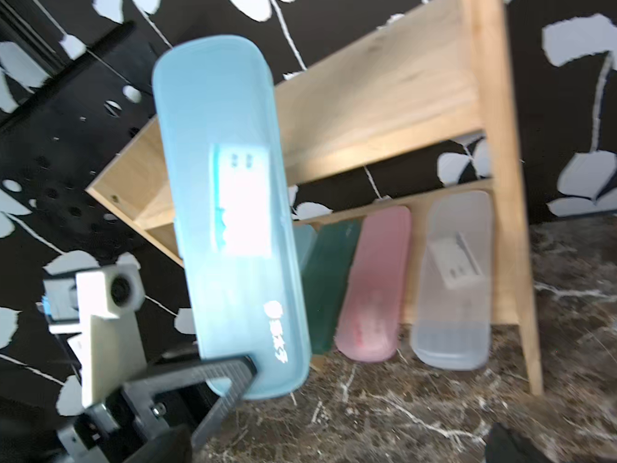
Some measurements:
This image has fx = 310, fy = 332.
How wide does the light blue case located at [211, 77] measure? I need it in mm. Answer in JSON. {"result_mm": 74}
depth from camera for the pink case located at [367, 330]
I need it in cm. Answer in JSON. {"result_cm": 35.5}
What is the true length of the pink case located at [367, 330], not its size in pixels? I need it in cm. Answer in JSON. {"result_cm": 20.7}
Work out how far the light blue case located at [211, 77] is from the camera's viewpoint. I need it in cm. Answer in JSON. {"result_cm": 18.5}
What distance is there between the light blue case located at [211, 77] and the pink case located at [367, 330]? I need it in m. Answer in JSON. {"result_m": 0.269}
